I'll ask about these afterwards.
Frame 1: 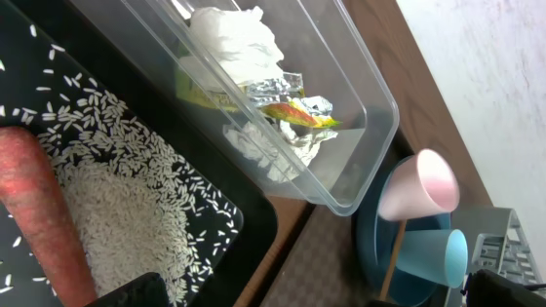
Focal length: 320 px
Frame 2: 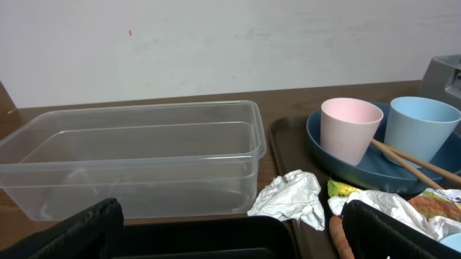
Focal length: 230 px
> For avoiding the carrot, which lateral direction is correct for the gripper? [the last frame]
Left.
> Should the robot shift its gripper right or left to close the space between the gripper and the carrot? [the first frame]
Left.
